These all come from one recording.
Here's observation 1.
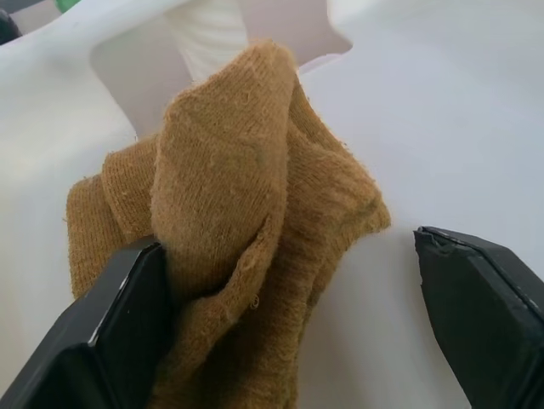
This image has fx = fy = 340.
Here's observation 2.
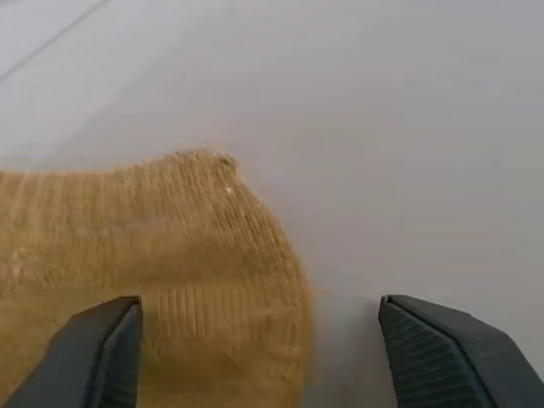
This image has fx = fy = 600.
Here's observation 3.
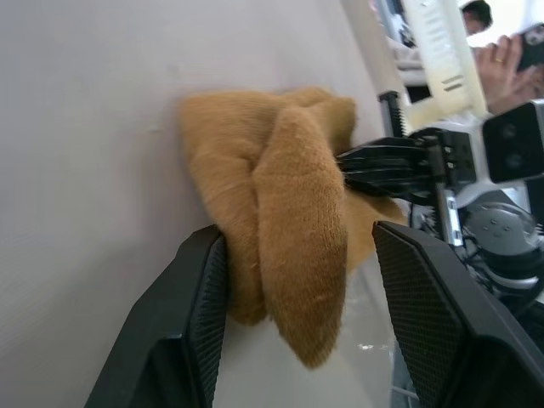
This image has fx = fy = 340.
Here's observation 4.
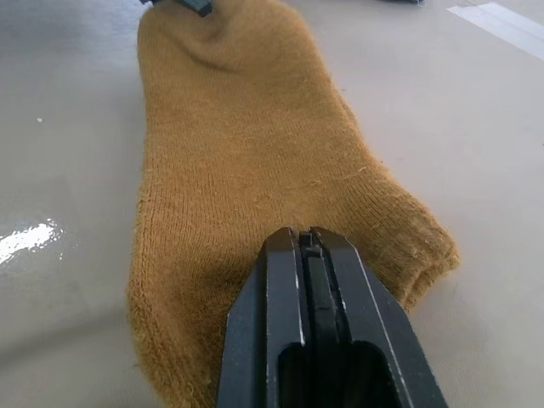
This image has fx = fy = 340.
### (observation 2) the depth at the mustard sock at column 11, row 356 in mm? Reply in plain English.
Roughly 95 mm from the viewpoint.

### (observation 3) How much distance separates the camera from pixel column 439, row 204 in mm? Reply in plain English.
Its depth is about 207 mm.

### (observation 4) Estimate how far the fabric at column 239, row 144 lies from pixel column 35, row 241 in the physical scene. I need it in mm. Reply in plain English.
Estimated: 75 mm.

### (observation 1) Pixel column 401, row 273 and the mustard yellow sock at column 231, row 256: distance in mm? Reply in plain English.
That's roughly 54 mm.

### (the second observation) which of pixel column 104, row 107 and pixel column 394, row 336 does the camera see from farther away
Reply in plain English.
Pixel column 104, row 107 is the more distant one.

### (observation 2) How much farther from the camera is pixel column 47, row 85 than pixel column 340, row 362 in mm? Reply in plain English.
Pixel column 47, row 85 is 55 mm farther back.

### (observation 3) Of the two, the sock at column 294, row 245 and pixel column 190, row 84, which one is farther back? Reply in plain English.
Pixel column 190, row 84 lies farther out.

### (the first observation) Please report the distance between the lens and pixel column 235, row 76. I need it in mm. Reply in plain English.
The depth is 78 mm.

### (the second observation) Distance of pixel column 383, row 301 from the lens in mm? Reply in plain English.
Roughly 101 mm from the viewpoint.

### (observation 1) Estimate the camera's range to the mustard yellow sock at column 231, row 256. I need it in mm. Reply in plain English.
75 mm or so.

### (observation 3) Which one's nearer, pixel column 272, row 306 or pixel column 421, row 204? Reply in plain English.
pixel column 272, row 306

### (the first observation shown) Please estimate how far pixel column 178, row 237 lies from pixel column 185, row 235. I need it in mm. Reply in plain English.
That's roughly 2 mm.

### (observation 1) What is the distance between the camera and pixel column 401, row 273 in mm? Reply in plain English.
Somewhere near 99 mm.

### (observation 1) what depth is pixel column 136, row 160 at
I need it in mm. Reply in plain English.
It's 100 mm away.

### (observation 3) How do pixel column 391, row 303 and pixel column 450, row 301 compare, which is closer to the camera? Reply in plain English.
Pixel column 450, row 301.

